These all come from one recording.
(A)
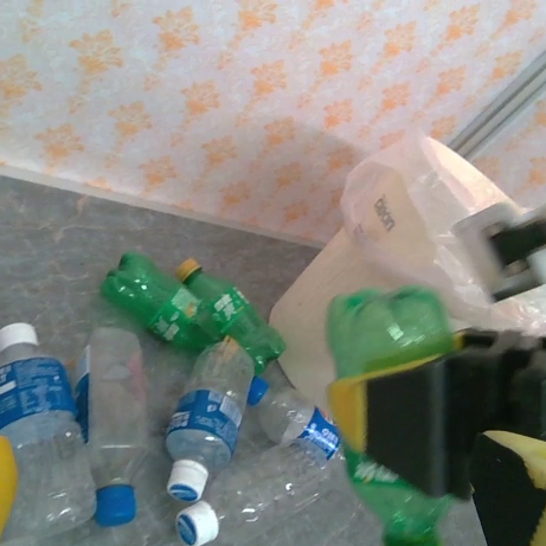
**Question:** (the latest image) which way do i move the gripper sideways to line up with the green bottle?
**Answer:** right

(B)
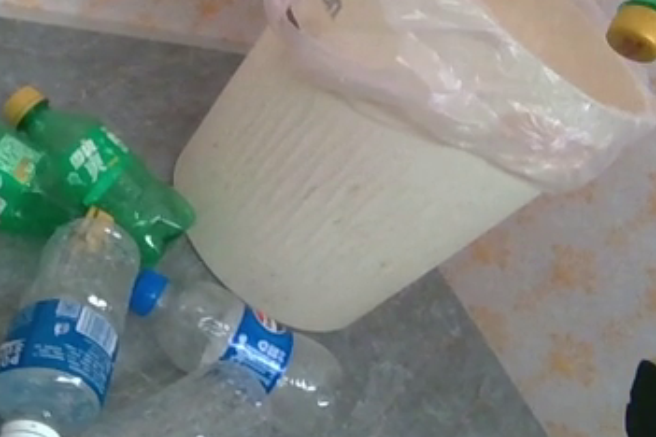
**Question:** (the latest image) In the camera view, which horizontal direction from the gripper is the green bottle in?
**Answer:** left

